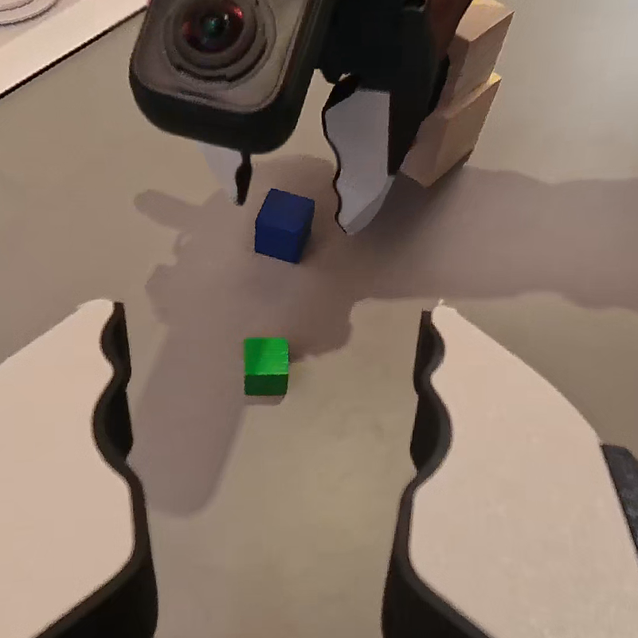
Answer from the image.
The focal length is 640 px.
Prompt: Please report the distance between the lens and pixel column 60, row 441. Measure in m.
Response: 0.085

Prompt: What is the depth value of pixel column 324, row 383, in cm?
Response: 31.0

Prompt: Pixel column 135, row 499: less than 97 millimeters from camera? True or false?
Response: True.

